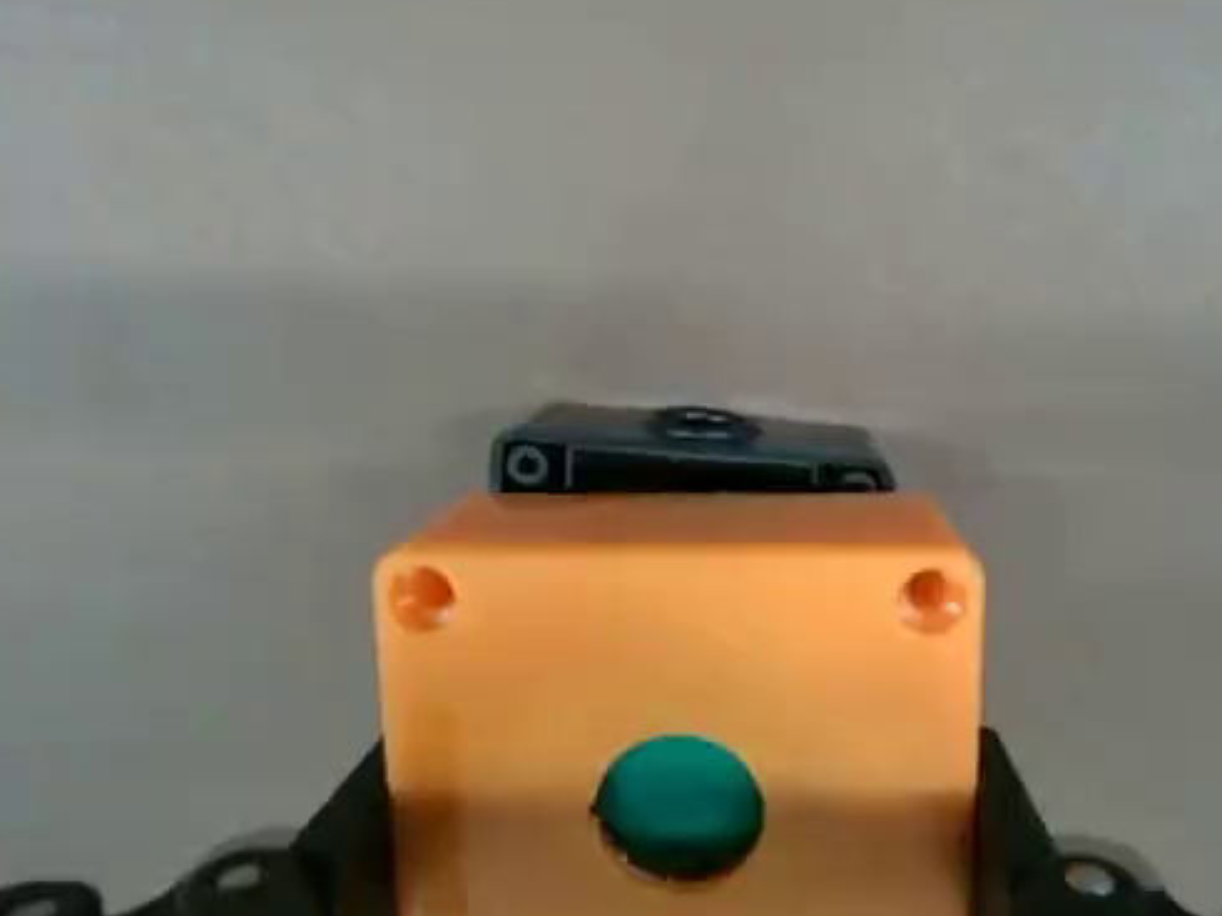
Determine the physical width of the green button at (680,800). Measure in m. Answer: Approximately 0.02 m.
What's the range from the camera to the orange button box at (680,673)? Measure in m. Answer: 0.12 m or so.
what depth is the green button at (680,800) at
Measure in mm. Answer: About 125 mm from the camera.
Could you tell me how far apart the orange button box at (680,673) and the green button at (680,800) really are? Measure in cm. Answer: About 2 cm apart.
